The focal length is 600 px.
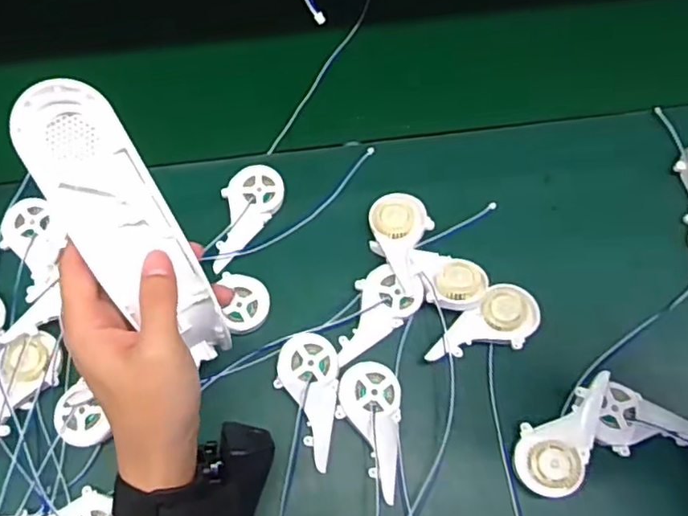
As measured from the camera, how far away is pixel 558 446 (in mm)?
436

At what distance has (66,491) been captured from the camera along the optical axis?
0.397 meters

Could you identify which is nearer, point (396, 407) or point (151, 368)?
point (151, 368)

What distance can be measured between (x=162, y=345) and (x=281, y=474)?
0.167m

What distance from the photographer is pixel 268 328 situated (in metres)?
0.450

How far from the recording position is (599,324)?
493 millimetres

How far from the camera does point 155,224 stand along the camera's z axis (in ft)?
1.077

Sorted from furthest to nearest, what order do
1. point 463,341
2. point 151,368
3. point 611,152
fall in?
point 611,152, point 463,341, point 151,368

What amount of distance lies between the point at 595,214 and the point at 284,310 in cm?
27.4

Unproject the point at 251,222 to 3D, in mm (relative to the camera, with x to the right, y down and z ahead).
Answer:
(-75, -29, 481)

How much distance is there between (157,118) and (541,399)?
14.50 inches

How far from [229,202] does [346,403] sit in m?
0.184

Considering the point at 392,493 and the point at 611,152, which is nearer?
the point at 392,493

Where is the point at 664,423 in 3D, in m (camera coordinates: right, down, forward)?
(0.224, 0.117, 0.452)

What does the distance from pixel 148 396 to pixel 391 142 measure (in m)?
0.329

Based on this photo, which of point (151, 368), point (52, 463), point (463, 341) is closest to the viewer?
point (151, 368)

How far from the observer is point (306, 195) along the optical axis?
50.4 centimetres

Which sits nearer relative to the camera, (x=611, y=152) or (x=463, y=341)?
(x=463, y=341)

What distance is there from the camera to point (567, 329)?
1.593 feet

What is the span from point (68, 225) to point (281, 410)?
0.674ft

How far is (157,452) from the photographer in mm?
301

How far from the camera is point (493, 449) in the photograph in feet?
1.454

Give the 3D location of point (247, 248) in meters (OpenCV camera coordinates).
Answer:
(-0.078, -0.008, 0.477)
